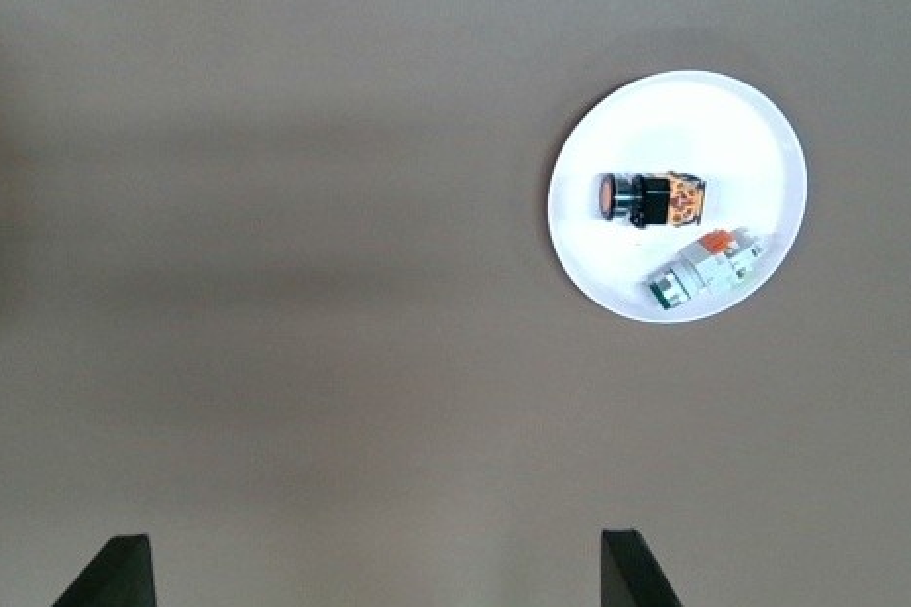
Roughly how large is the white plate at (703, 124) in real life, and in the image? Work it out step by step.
True size ≈ 18.5 cm
Opposite edges: (548, 196), (805, 196)
Apparent size = 805 - 548 = 257 px
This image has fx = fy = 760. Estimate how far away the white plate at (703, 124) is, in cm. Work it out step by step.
Depth = focal length · true size / apparent size = 760 · 18.5 / 257 = 54.7 cm
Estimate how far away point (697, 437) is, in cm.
61.7
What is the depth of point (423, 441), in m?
0.62
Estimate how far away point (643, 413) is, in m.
0.61
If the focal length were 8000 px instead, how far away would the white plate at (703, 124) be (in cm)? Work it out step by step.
Depth = focal length · true size / apparent size = 8000 · 18.5 / 257 = 575.9 cm
